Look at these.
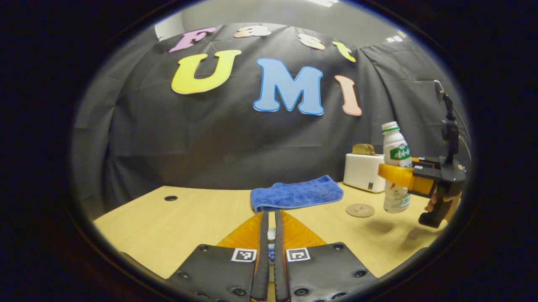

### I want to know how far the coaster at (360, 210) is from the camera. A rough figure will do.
Looks like 314 mm.

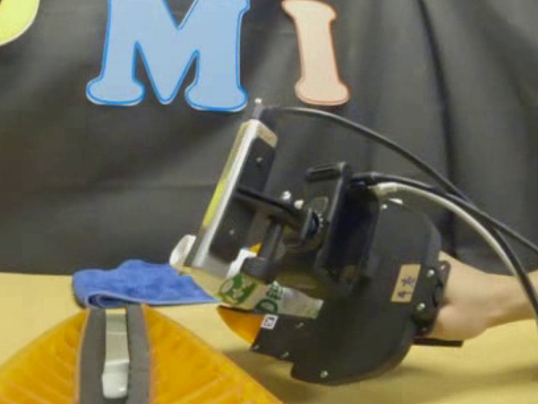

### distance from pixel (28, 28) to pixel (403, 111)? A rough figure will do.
~920 mm

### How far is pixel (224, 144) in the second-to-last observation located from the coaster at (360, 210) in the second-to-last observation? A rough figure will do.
Somewhere around 574 mm.

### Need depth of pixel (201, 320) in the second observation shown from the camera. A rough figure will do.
588 mm, roughly.

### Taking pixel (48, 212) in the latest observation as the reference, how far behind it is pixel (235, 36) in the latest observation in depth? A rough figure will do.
by 148 mm

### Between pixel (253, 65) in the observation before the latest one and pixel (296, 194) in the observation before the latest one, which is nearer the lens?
Pixel (296, 194) in the observation before the latest one is nearer.

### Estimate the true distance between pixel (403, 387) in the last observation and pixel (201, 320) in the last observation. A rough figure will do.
Roughly 324 mm in a straight line.

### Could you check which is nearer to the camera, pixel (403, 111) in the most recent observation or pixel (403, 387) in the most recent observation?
Going with pixel (403, 387) in the most recent observation.

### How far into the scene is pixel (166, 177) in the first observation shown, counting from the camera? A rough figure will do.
Pixel (166, 177) in the first observation shown sits about 508 mm away.

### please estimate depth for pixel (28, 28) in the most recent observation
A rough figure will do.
I'd say 665 mm.

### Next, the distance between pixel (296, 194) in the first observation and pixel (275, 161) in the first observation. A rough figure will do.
Roughly 208 mm in a straight line.

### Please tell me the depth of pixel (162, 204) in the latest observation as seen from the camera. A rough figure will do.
Estimated at 839 mm.

